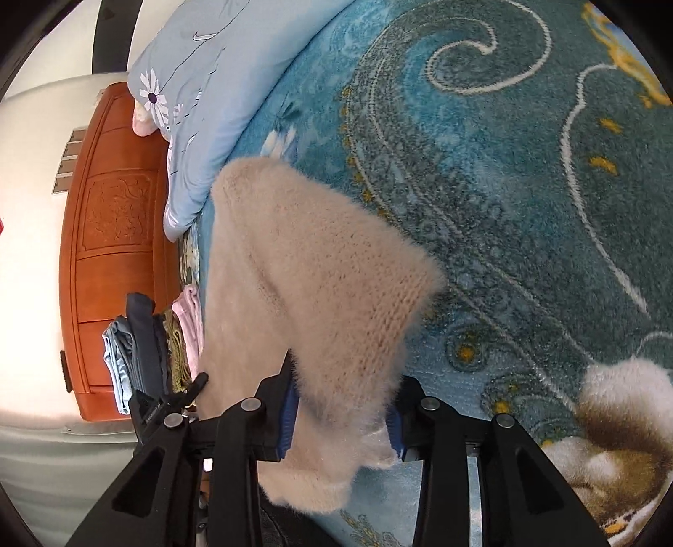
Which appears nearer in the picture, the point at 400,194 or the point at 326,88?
the point at 400,194

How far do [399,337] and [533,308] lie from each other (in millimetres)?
53

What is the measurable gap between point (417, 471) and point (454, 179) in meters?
0.150

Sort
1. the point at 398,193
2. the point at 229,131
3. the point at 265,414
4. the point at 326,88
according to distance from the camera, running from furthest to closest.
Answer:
1. the point at 229,131
2. the point at 326,88
3. the point at 398,193
4. the point at 265,414

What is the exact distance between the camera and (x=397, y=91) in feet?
0.358

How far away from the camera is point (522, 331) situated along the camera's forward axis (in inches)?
3.04

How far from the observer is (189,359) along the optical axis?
56.2 cm

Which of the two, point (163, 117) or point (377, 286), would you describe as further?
point (163, 117)

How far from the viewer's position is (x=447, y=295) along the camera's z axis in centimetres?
10.4

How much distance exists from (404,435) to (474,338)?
50mm

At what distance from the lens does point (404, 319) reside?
84mm

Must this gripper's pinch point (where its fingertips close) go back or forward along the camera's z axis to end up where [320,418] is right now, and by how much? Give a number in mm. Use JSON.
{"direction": "back", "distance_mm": 30}

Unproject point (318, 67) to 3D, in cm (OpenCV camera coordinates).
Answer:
(-1.5, -19.0, 16.1)

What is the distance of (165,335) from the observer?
0.559 m

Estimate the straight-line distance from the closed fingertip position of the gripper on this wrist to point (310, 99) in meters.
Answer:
0.201

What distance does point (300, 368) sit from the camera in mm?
105

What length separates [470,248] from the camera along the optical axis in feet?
0.309

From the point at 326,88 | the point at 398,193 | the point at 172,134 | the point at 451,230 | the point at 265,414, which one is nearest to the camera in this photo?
the point at 265,414

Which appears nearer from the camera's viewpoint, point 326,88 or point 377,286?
point 377,286

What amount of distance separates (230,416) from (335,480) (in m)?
0.089

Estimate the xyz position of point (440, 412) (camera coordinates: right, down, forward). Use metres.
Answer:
(0.034, 0.040, 0.072)

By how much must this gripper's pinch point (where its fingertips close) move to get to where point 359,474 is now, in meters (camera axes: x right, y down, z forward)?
(0.017, 0.098, 0.022)

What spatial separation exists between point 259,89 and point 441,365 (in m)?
0.318

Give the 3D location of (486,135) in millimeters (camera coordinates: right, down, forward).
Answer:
(62, -63, 79)

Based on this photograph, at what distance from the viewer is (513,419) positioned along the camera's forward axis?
6.2cm

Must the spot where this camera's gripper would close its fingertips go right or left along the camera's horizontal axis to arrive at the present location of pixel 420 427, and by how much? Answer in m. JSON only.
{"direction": "right", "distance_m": 0.027}

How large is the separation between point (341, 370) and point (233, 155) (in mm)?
381
